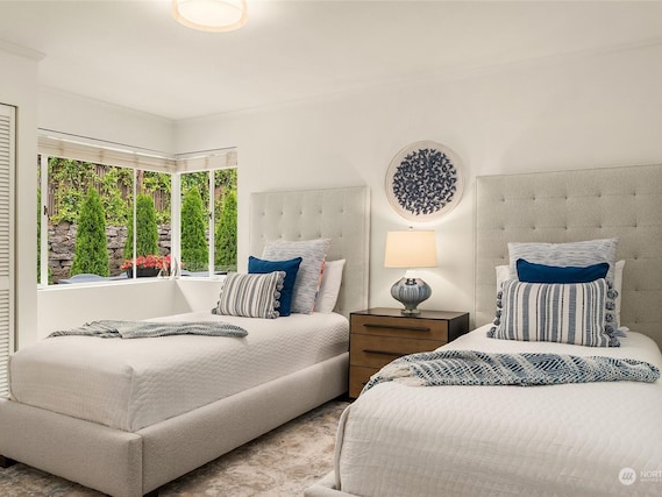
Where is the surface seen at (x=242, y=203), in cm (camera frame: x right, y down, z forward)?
(-83, -43, 496)

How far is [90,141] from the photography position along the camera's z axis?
15.1ft

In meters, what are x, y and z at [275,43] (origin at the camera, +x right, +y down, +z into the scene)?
(-0.35, -1.29, 3.32)

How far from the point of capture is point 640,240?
10.5 ft

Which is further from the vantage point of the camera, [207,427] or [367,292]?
[367,292]

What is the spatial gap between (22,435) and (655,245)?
11.8ft

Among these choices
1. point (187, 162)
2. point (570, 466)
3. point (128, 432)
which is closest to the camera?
point (570, 466)

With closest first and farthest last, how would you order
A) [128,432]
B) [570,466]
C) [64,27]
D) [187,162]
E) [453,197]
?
[570,466] < [128,432] < [64,27] < [453,197] < [187,162]

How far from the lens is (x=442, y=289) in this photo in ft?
12.9

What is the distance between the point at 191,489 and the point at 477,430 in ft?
4.97

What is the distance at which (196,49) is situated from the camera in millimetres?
3423

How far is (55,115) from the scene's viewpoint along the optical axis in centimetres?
432

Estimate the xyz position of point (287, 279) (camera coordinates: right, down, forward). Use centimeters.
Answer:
(-31, 23, 378)

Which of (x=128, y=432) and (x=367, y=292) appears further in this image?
(x=367, y=292)

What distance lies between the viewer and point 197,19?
259 cm

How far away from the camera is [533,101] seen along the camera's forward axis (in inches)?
141

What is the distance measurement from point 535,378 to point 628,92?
2311 mm

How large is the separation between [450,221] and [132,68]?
256 cm

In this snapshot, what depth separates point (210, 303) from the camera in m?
5.20

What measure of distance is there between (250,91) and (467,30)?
189 cm

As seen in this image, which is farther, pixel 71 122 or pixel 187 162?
pixel 187 162

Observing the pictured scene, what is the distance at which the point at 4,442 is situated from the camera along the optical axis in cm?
262

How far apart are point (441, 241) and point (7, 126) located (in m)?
3.02
